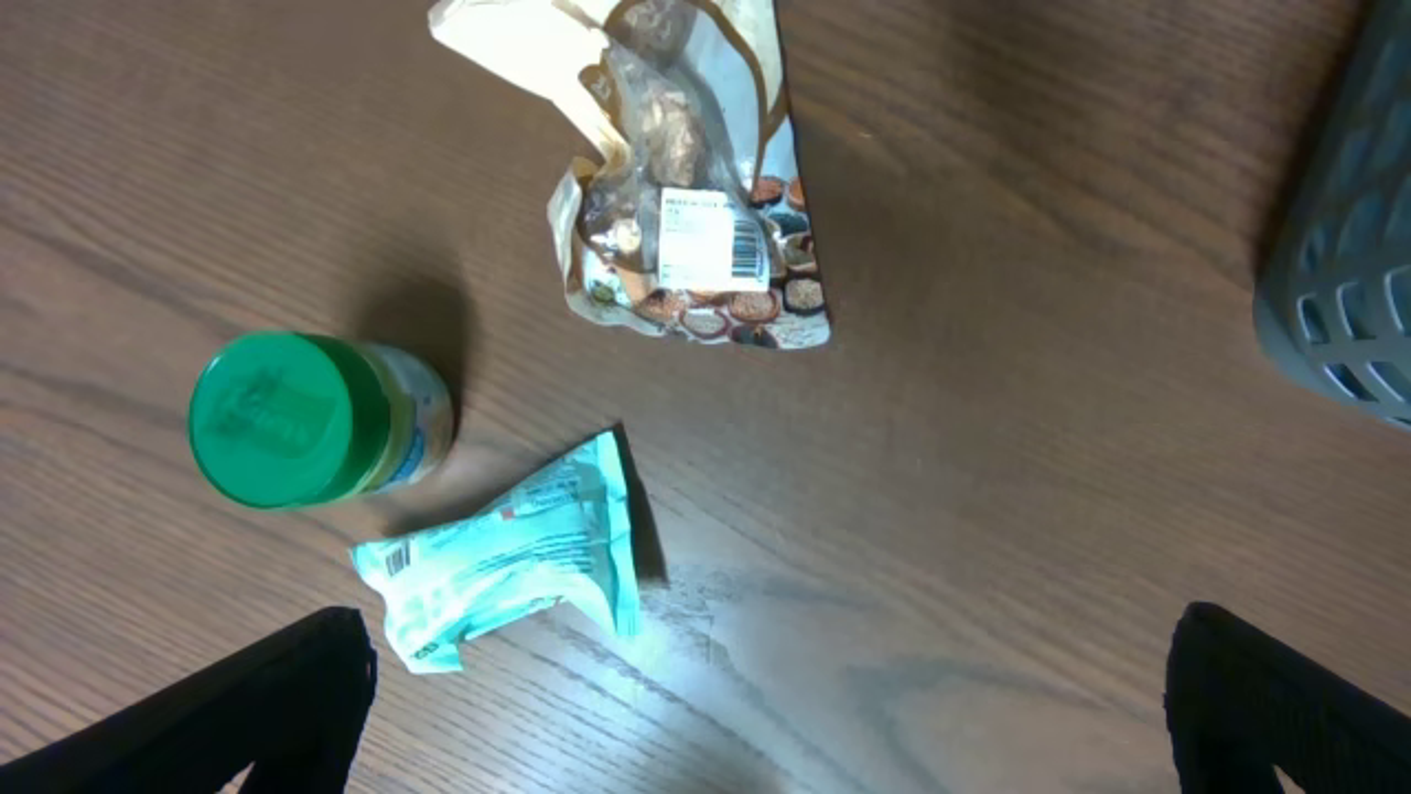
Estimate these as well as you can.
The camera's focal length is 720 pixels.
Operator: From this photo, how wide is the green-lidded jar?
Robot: ~6.1 centimetres
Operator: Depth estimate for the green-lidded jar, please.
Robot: ~25.6 centimetres
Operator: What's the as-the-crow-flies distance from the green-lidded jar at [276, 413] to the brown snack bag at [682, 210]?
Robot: ~17.0 centimetres
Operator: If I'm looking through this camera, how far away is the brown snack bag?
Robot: ~29.2 centimetres
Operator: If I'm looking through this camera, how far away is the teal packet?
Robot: ~28.6 centimetres
